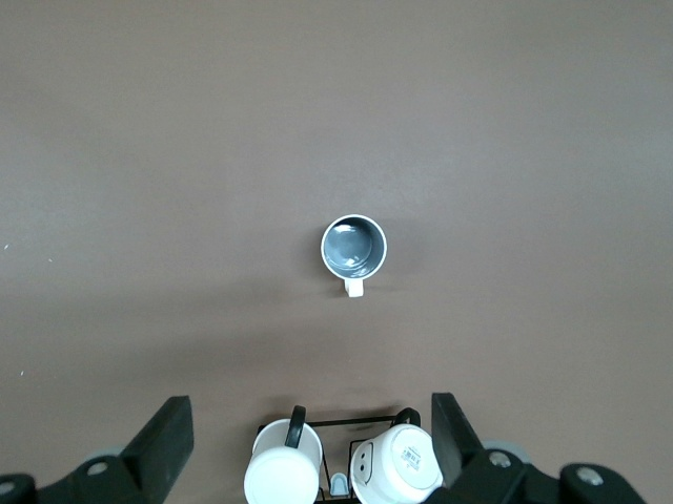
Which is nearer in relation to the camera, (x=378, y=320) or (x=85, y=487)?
(x=85, y=487)

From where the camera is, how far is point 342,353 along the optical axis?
2.031ft

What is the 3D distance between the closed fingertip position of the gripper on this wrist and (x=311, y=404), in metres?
0.491

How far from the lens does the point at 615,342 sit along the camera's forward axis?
0.641m

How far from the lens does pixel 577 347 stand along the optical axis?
2.095ft

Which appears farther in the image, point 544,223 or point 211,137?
point 544,223

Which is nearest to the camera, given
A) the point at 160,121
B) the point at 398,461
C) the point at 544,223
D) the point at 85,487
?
the point at 85,487

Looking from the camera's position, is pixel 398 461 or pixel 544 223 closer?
pixel 398 461

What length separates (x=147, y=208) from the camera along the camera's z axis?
58.5cm

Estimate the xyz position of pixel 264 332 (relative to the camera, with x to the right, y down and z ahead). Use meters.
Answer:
(-0.112, 0.118, 0.610)

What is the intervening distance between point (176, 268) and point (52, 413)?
288 mm

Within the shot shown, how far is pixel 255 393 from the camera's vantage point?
2.021ft

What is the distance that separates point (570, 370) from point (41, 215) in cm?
83.1

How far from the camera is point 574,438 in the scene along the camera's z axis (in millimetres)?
651

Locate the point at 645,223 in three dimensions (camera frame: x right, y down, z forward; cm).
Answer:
(47.7, -4.8, 62.8)

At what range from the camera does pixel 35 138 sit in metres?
0.568

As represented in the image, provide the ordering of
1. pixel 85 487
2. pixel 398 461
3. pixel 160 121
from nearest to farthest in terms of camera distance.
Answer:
pixel 85 487 → pixel 398 461 → pixel 160 121

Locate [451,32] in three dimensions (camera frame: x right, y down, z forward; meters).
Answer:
(0.164, -0.323, 0.587)

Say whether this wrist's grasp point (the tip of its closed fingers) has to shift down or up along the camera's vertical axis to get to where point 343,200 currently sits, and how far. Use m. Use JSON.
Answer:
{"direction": "up", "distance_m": 0.139}

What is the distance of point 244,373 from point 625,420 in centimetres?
61.5

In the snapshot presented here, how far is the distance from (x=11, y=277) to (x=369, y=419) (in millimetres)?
567

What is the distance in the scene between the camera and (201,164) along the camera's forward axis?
0.584 meters

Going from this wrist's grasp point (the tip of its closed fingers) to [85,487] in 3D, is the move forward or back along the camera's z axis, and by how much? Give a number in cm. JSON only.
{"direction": "back", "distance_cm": 6.7}

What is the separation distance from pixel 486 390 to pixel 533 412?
0.088 meters

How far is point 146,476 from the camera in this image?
11.5 cm

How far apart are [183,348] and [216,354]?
4.9 centimetres

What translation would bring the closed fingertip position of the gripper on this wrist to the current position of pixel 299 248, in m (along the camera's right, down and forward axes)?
(-0.048, -0.068, 0.439)
